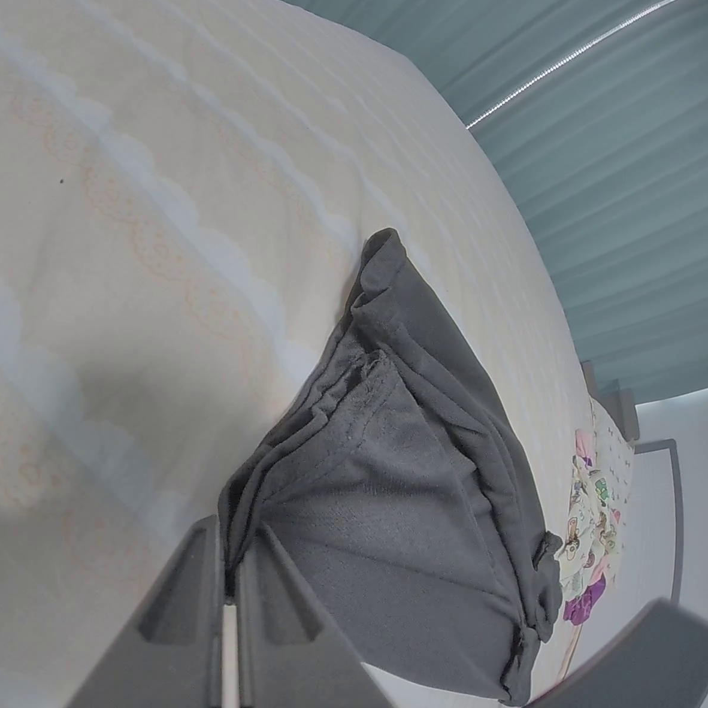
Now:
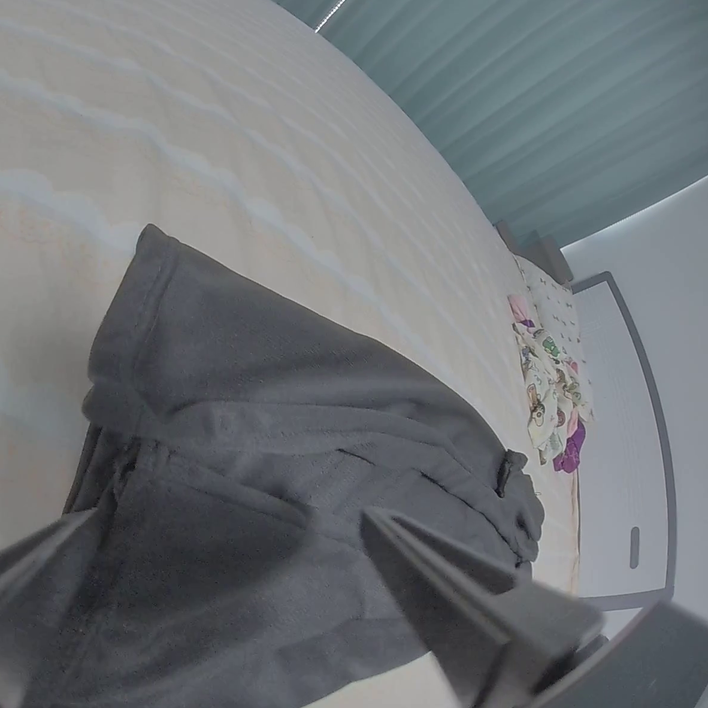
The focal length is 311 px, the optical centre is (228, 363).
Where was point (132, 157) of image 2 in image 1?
[343, 173]
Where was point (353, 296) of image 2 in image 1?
hidden
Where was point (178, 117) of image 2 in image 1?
[372, 160]
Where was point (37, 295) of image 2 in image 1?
[275, 228]
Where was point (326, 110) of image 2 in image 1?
[469, 200]
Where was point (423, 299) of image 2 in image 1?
[513, 386]
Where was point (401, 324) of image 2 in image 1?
hidden
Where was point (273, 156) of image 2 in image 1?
[430, 218]
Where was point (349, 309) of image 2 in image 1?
hidden
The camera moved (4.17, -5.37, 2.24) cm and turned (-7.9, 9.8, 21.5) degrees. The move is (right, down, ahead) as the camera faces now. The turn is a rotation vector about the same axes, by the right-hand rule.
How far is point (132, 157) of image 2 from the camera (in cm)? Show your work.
Same point in image 1: (343, 173)
Lens distortion: too large to triangulate
Estimated depth ~ 14.2 cm
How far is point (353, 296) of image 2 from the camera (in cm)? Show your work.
Same point in image 1: hidden, so can't triangulate
Estimated depth ~ 20.6 cm
